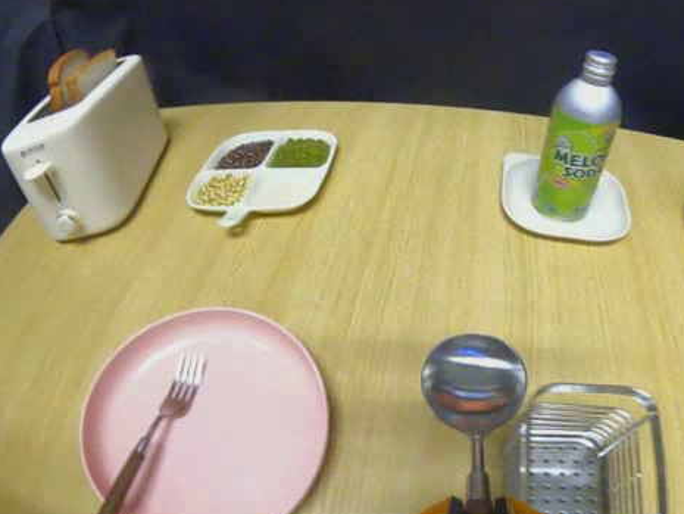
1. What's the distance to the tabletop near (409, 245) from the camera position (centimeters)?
Around 44.7 centimeters.
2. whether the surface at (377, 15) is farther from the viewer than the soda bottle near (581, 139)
yes
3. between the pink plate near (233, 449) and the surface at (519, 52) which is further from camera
the surface at (519, 52)
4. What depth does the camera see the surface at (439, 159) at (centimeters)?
It's about 54.5 centimeters away.
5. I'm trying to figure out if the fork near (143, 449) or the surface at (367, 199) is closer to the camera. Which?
That would be the fork near (143, 449).
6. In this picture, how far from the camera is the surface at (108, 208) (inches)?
Its depth is about 19.8 inches.
